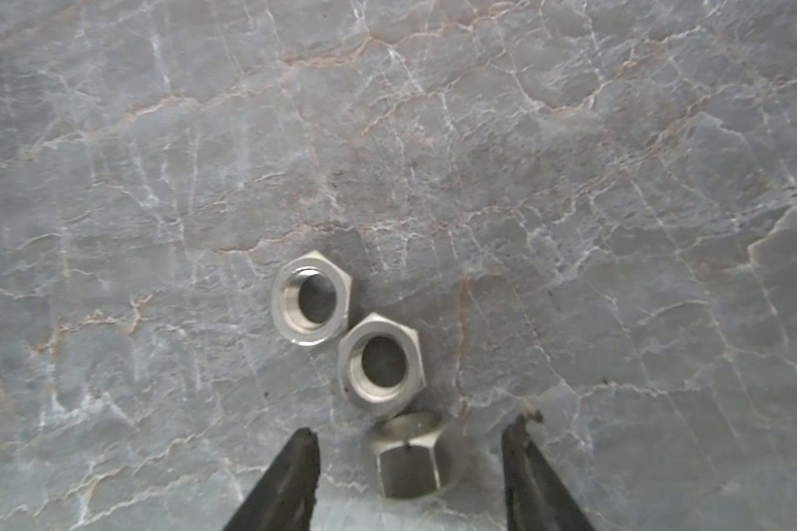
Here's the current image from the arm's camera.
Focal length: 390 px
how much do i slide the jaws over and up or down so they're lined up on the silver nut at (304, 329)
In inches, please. 1.2 to the left, then 0.4 up
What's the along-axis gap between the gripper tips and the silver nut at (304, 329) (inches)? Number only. 1.2
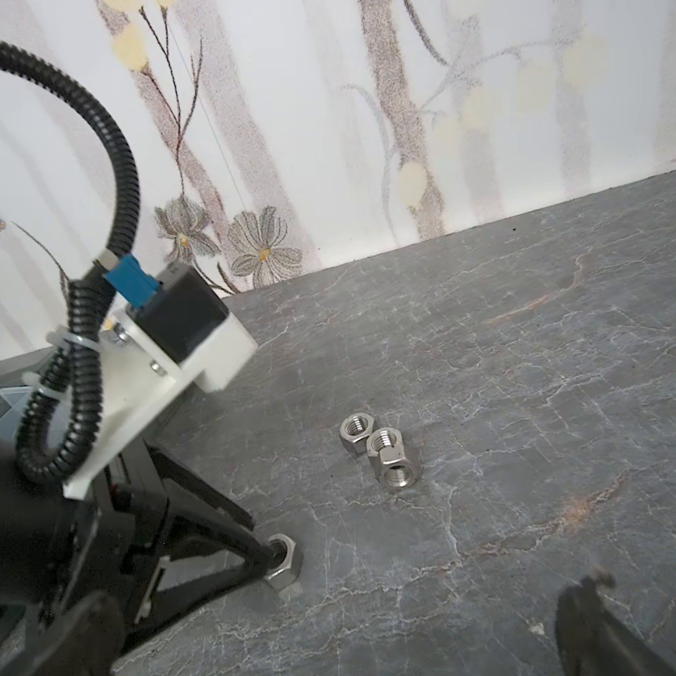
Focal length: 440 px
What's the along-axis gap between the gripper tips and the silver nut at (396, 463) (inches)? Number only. 5.9
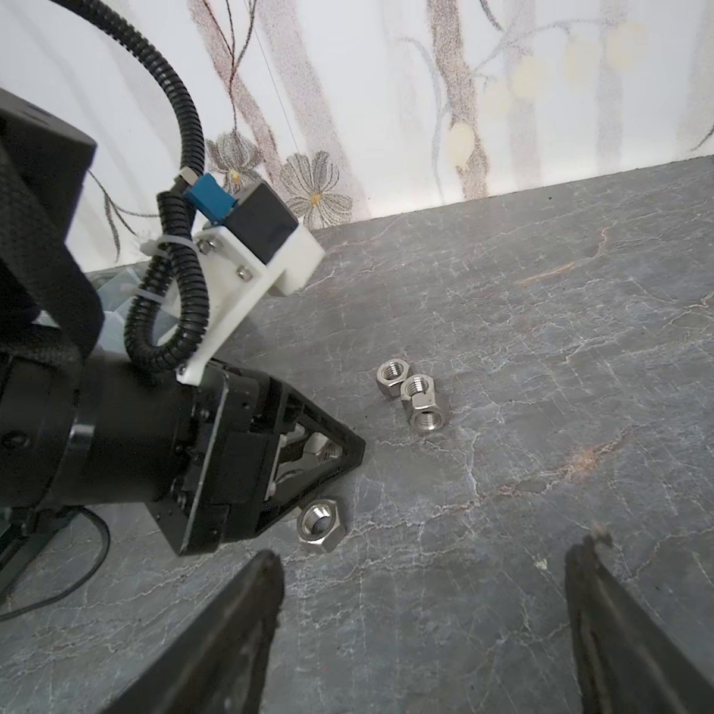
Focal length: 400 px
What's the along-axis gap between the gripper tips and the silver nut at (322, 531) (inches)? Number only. 4.0
